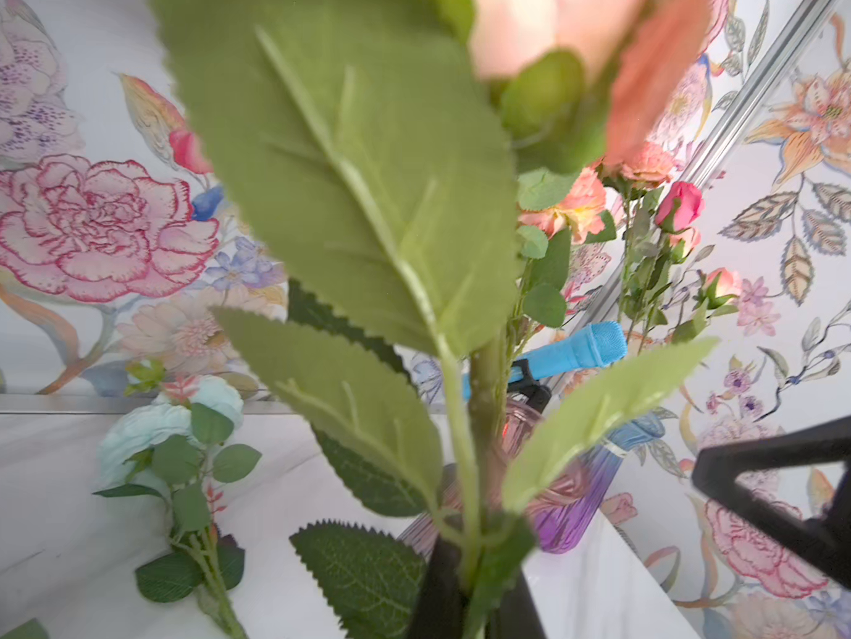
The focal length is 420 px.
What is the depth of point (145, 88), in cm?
31.8
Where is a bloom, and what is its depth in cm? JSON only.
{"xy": [9, 76], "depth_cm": 27.8}
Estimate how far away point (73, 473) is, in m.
0.334
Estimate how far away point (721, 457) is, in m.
0.149
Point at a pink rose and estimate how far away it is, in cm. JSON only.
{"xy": [92, 231], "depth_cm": 34.6}
